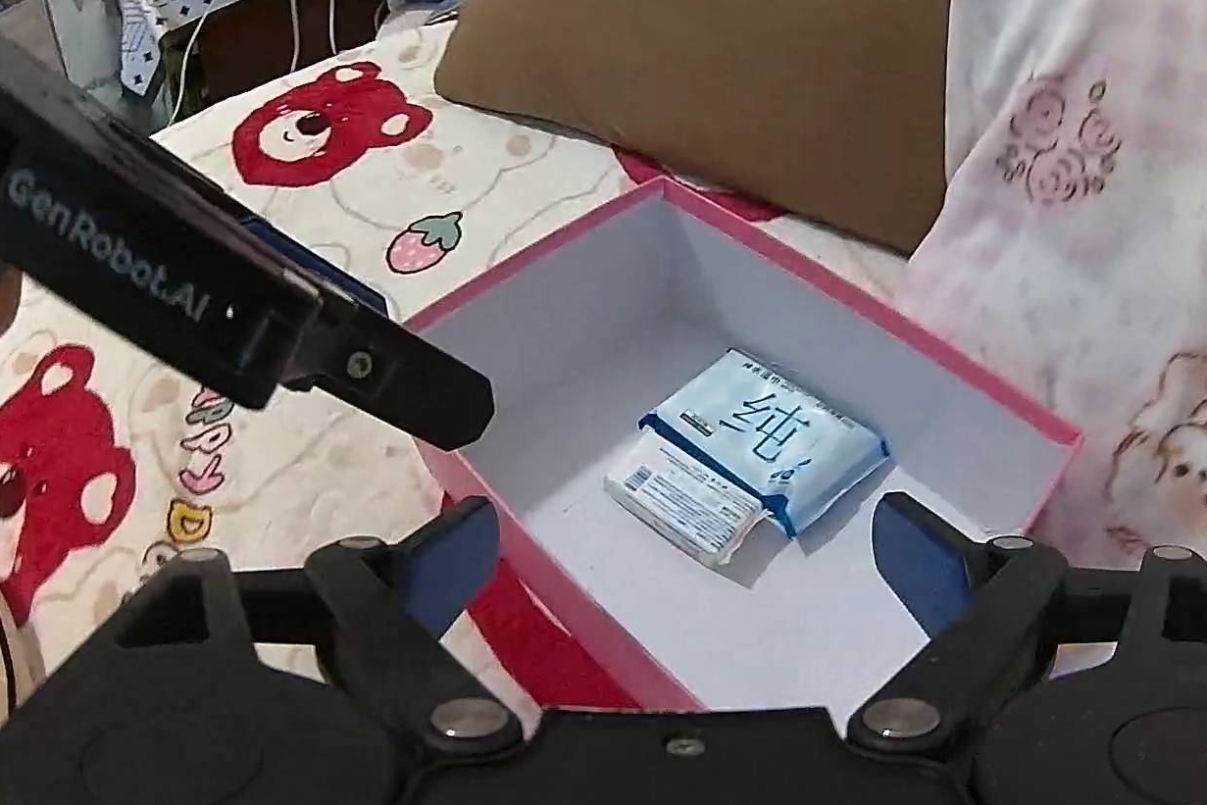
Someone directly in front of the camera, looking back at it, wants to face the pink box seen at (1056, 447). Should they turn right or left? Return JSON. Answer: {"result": "left"}
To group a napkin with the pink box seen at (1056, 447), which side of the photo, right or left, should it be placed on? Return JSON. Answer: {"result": "right"}
